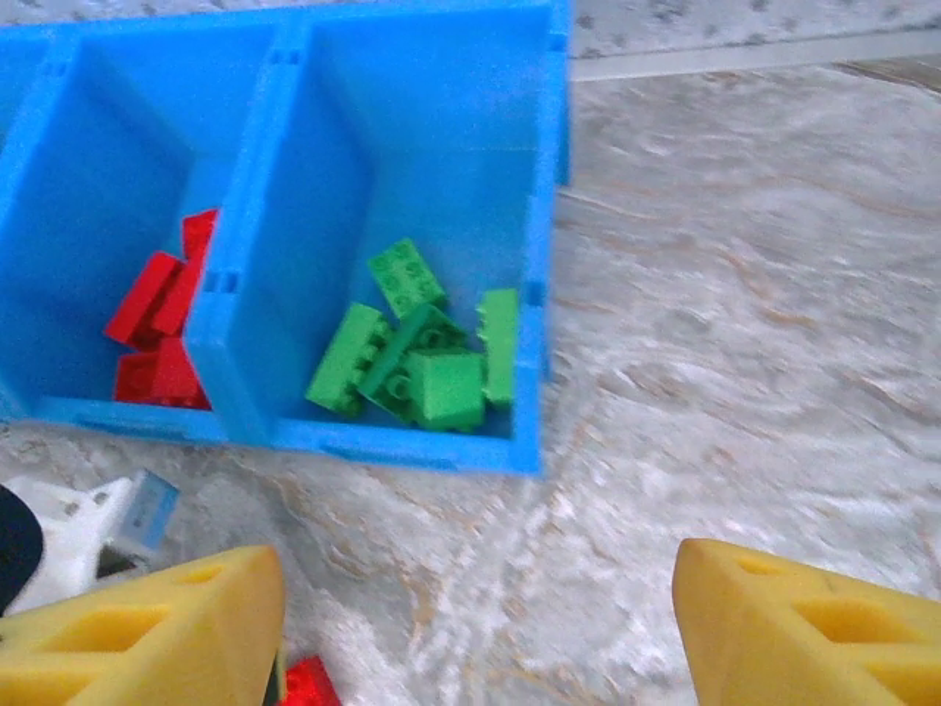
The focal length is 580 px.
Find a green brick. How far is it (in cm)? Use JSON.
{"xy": [400, 271], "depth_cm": 35.4}
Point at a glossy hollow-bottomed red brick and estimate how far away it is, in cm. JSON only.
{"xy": [128, 327], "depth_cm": 36.2}
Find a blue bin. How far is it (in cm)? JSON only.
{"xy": [344, 131], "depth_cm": 35.7}
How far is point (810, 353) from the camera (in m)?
0.319
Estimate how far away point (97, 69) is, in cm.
35.5
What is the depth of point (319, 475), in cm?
34.6
